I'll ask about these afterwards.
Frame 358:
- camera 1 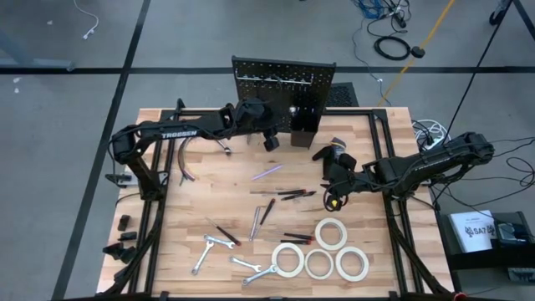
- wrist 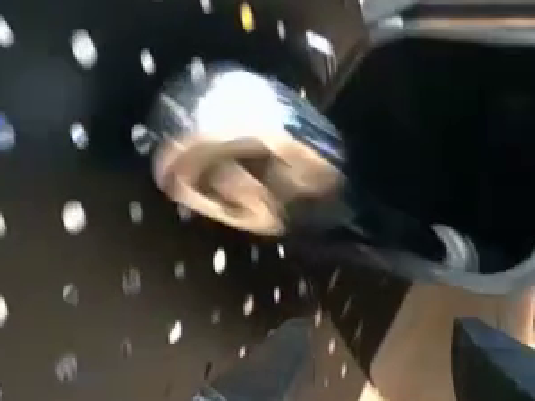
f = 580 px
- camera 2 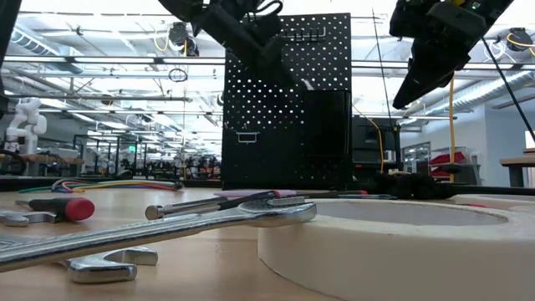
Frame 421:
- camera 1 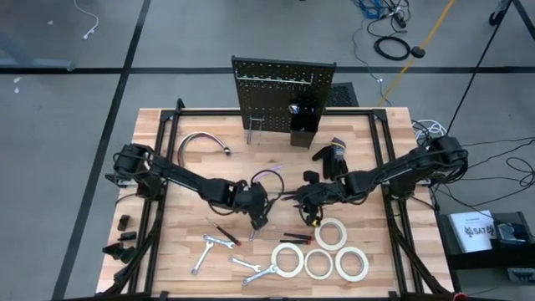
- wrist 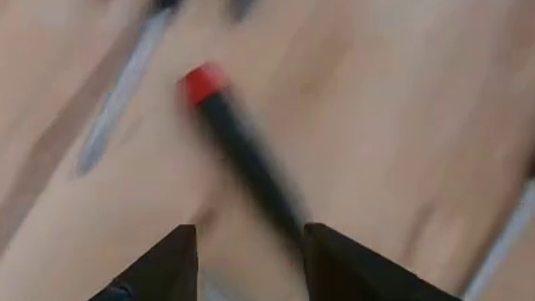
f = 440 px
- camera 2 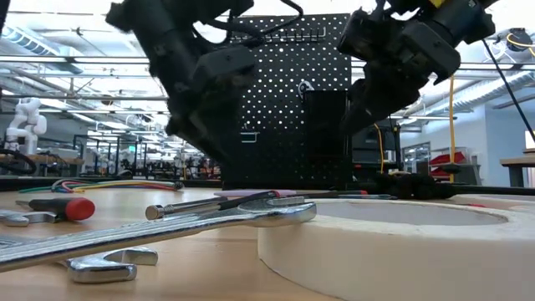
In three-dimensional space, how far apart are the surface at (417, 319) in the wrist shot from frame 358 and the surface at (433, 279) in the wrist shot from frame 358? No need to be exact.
roughly 0.03 m
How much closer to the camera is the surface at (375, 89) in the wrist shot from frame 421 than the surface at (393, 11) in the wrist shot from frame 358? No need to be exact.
0.37 m
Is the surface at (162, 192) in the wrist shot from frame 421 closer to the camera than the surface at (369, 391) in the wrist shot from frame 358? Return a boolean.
true
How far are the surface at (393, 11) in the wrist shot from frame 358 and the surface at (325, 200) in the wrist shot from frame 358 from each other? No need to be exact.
roughly 0.43 m
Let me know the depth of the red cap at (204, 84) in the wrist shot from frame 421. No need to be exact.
roughly 0.14 m
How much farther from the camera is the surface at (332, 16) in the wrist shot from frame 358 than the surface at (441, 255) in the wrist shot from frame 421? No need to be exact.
0.04 m
